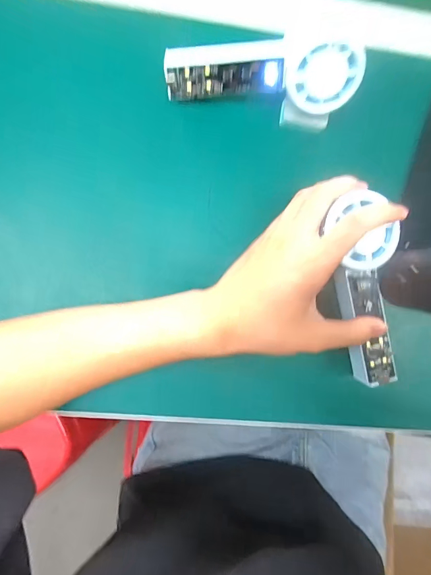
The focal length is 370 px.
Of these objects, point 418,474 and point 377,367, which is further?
point 418,474

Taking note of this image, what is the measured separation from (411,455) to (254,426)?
0.746 m

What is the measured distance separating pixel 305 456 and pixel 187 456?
152mm

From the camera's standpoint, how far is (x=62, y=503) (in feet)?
3.427

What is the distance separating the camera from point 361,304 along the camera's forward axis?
0.976 ft

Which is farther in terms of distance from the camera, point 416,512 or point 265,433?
point 416,512

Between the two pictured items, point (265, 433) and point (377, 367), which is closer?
point (377, 367)

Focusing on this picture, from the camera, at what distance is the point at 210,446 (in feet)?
1.598

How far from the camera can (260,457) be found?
18.47 inches

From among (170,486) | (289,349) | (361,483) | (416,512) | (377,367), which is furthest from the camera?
(416,512)

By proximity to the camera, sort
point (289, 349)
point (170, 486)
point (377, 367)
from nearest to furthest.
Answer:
point (289, 349) < point (377, 367) < point (170, 486)

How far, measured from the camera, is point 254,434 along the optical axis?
49.2cm

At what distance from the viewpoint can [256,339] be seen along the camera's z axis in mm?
271

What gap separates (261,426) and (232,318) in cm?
28.8

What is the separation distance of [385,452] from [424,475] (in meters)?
0.587

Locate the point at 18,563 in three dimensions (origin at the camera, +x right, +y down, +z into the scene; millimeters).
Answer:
(-123, 172, 234)

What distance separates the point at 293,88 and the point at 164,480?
42.7 cm

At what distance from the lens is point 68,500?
41.51 inches

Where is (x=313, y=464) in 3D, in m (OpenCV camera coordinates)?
(0.126, 0.228, 0.482)

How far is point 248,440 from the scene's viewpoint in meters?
0.486

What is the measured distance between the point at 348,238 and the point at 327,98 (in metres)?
0.124

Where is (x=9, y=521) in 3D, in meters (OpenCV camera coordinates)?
(-0.117, 0.133, 0.214)

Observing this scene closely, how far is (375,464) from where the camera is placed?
509 mm
